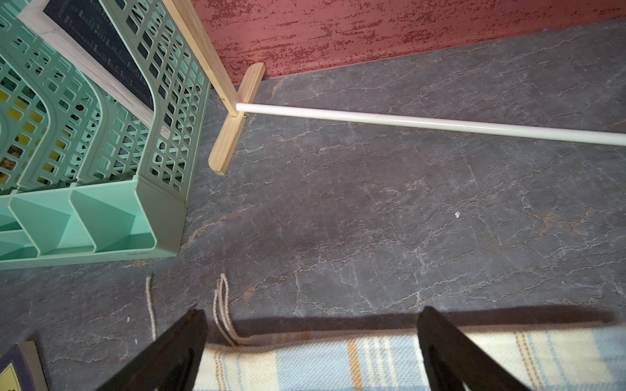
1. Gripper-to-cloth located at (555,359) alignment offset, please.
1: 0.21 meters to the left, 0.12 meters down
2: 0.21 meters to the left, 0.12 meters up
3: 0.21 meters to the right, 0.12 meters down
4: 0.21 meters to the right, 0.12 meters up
3: 0.21 meters to the right, 0.12 meters down
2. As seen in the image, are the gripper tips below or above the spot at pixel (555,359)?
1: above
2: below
1: above
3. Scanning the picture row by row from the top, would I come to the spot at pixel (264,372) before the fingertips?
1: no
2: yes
1: no
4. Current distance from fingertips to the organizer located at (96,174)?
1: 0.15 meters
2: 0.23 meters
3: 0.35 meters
3: 0.35 meters
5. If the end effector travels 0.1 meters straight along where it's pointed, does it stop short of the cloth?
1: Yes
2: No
2: No
